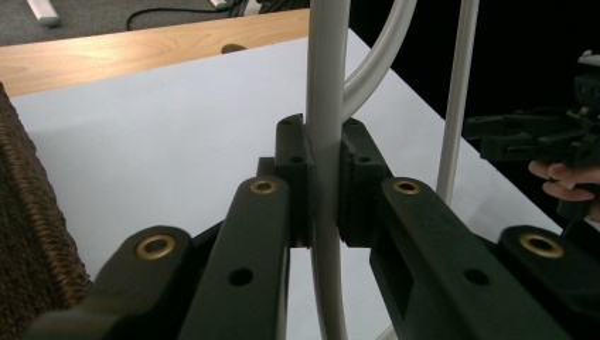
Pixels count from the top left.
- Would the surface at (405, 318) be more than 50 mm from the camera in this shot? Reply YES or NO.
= YES
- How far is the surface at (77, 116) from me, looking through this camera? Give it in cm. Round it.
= 31
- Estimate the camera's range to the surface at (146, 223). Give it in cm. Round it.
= 28
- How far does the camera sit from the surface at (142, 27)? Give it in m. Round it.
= 1.38
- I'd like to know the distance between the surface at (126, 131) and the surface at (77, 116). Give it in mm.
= 48
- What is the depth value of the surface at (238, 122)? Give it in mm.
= 378
